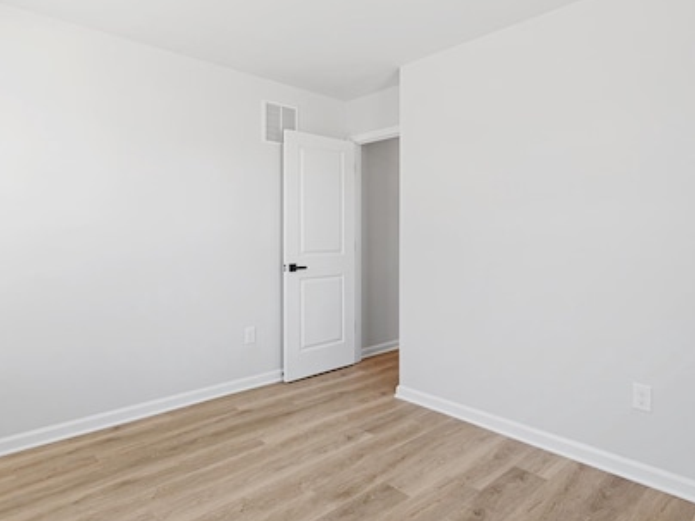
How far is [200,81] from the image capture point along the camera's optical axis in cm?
329

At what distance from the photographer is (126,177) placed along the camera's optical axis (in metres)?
2.99

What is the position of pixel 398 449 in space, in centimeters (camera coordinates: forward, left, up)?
(266, -29, -106)

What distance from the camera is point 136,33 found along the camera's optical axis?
2.85m

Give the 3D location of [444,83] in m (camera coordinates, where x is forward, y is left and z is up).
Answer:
(3.07, -0.67, 1.23)

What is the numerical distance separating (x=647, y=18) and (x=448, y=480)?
250 cm

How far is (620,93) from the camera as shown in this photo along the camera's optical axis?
2292mm

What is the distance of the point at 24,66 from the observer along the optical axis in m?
2.56

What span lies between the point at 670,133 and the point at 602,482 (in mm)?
1740

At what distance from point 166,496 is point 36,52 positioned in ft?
8.32

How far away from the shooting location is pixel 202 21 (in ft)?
8.80

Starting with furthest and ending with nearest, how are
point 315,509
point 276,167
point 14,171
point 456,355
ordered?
1. point 276,167
2. point 456,355
3. point 14,171
4. point 315,509

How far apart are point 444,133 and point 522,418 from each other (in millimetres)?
1892

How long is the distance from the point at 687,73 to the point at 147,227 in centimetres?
320

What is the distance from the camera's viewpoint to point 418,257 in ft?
10.9

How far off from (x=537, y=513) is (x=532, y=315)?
105 cm

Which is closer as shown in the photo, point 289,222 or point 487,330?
point 487,330

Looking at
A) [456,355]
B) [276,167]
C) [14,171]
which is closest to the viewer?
[14,171]

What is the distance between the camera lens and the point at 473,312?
3.01m

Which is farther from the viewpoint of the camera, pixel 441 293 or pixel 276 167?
pixel 276 167

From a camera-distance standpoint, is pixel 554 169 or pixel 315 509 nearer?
pixel 315 509

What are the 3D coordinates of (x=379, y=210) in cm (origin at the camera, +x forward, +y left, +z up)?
(480, -34, 55)

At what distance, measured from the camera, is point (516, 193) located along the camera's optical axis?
2.74 metres
